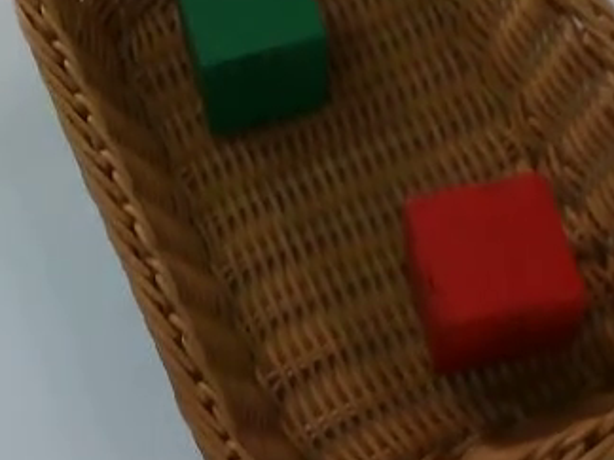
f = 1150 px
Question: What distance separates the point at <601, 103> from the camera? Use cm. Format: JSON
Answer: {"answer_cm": 42.4}

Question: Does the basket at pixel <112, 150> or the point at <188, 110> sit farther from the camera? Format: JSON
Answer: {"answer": "point at <188, 110>"}

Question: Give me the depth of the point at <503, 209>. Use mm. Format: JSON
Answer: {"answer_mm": 392}

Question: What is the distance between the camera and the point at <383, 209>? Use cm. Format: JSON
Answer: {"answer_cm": 45.2}

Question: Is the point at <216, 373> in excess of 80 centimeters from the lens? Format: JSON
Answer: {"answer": false}

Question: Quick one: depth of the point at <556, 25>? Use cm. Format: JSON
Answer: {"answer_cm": 43.6}

